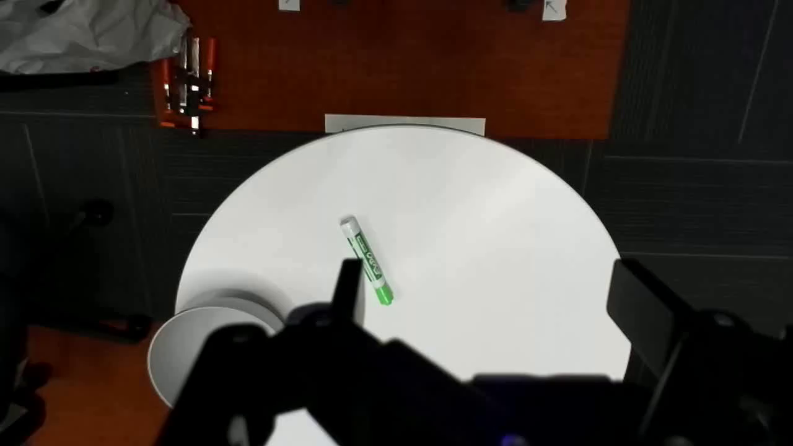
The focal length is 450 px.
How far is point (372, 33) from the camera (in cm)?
116.3
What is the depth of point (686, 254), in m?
1.381
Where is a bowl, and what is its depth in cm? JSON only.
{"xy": [179, 347], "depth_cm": 57.9}
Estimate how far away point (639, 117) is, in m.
1.245
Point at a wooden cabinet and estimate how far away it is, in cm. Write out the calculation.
Position in the image: (397, 62)
Endpoints: (217, 69), (619, 69)
Apparent size = 619 - 217 = 402 px
Physical size: about 105.7 cm
Depth = focal length * physical size / apparent size = 450 * 105.7 / 402 = 118.3 cm
